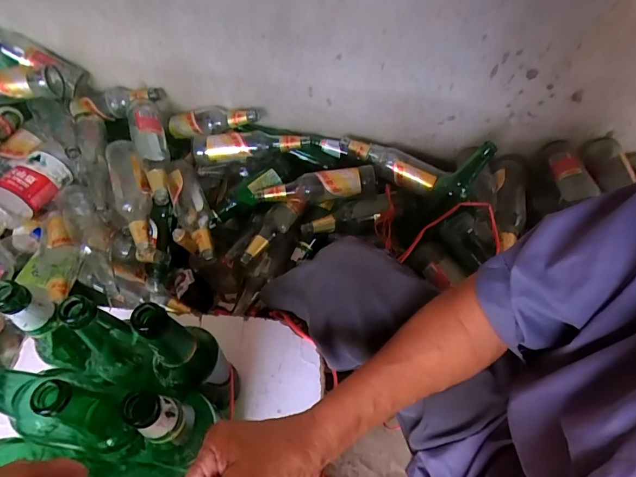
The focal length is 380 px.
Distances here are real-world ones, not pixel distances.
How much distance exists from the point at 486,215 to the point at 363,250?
1.173 ft

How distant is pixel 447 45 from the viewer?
2.421 ft

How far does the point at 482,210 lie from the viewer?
673mm

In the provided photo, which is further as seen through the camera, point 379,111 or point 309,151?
point 309,151

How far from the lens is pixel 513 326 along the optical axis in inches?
13.57

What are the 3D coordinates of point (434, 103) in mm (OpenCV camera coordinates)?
(240, -278, 786)

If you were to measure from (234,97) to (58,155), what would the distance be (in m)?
0.39

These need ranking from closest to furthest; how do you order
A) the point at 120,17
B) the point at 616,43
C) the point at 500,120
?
the point at 616,43 → the point at 120,17 → the point at 500,120

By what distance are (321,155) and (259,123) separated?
0.16 meters

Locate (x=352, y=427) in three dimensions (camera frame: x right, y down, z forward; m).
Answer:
(0.029, 0.159, 0.321)

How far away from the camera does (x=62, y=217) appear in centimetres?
77.8

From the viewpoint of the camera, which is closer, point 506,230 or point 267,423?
point 267,423

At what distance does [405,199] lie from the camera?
0.81 meters

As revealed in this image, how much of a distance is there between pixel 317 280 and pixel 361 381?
0.13 m

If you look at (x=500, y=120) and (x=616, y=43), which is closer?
(x=616, y=43)

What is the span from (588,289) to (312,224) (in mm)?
569

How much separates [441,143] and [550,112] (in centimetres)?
21.3

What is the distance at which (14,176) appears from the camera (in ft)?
2.48

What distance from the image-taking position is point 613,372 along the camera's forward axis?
0.834 feet

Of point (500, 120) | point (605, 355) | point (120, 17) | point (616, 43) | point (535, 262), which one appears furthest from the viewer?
point (500, 120)

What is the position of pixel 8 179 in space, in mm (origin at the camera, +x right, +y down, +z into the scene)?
(-609, -117, 751)

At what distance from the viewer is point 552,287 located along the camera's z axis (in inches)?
11.50

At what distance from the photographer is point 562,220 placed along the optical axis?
1.020 feet
